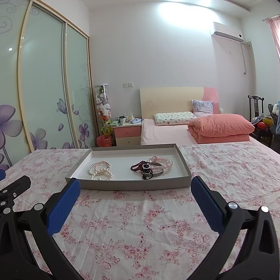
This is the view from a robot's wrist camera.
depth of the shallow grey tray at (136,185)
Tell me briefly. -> Maybe 29.7 centimeters.
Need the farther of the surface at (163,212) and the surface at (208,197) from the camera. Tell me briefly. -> The surface at (163,212) is deeper.
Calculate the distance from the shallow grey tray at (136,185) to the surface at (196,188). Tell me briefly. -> I'd say 21.7 centimeters.
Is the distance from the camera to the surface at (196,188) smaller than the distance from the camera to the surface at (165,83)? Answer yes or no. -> Yes
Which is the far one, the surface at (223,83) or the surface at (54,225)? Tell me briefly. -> That would be the surface at (223,83).
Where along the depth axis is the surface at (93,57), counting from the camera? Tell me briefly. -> That's 208.3 centimeters.
